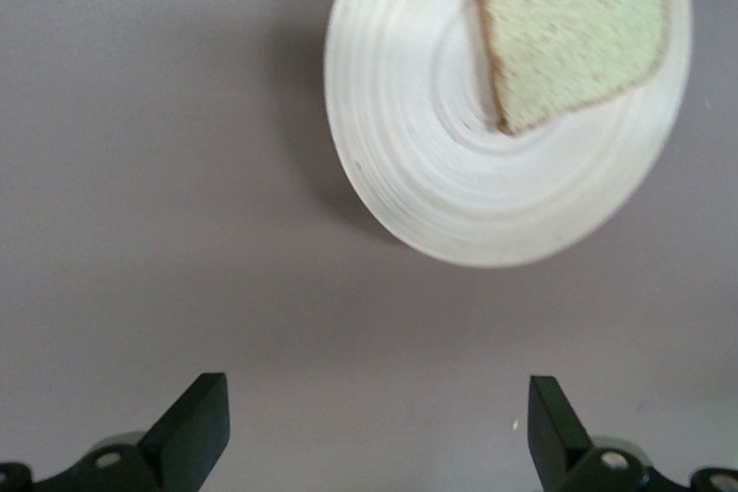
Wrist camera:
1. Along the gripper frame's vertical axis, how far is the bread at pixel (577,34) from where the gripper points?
It's 17.9cm up.
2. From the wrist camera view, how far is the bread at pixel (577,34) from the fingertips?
I estimate 33.5cm.
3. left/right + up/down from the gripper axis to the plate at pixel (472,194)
Move 6.3cm right and 5.4cm up.
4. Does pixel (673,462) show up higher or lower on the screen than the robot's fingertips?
In the image, pixel (673,462) appears lower than the robot's fingertips.
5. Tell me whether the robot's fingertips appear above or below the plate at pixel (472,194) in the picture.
The robot's fingertips appear below the plate at pixel (472,194) in the picture.
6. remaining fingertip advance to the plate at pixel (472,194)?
About 27.5cm.
